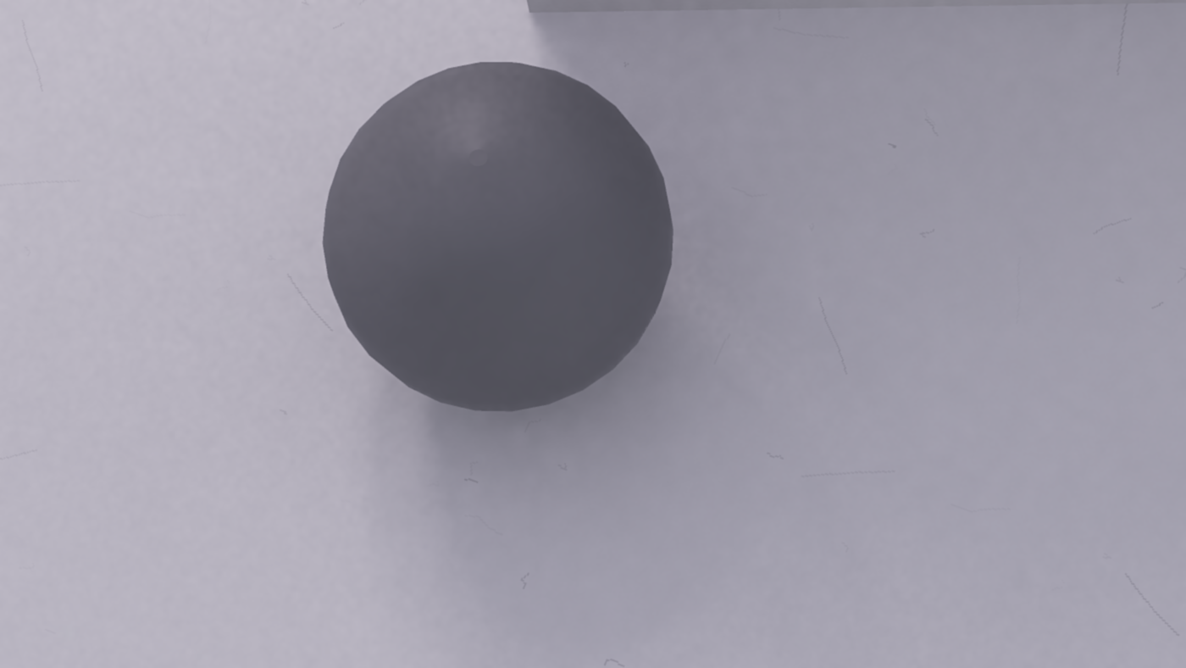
[request] For the log: distance between the surface at (351, 179) and the ball at pixel (498, 236), in cm? Digits only.
[reply] 2.9
[request] Need depth of the surface at (422, 273) from the camera. (Unit: cm) Digits only.
[reply] 69.3
[request] Find the distance between the surface at (84, 481) and the camera. (Unit: cm) Digits only.
[reply] 73.9
[request] Can you tell how far the ball at pixel (498, 236) is from the camera, in cm? Digits only.
[reply] 69.0
[request] Using depth, how far is the surface at (1160, 198) from the surface at (422, 273), in cm? Digits only.
[reply] 13.2
[request] What depth would a depth sensor at the camera report for the surface at (639, 205), in cm? Digits only.
[reply] 70.2
